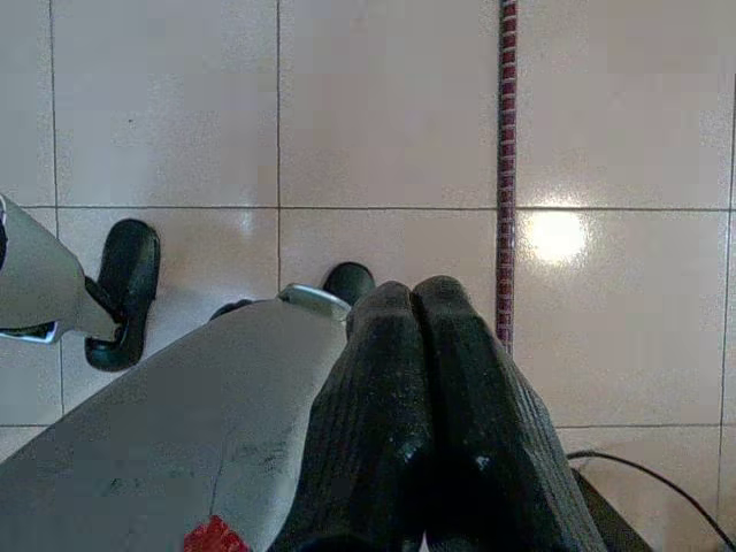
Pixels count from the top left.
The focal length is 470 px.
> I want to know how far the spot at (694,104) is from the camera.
Roughly 62 centimeters.
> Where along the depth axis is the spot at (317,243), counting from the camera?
Depth: 63 centimeters.
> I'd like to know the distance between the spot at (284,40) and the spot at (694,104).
Somewhere around 56 centimeters.
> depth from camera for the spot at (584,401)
Somewhere near 65 centimeters.
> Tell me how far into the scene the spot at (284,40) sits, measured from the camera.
61 centimeters.
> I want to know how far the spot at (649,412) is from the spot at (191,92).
Just about 77 centimeters.
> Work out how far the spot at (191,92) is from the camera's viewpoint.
Around 61 centimeters.
